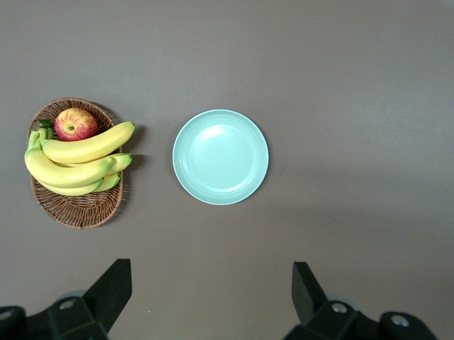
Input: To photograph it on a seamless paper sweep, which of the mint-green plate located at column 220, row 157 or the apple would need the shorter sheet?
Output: the apple
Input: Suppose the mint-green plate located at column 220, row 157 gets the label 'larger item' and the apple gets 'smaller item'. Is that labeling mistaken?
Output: no
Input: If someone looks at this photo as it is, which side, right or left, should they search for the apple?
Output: left
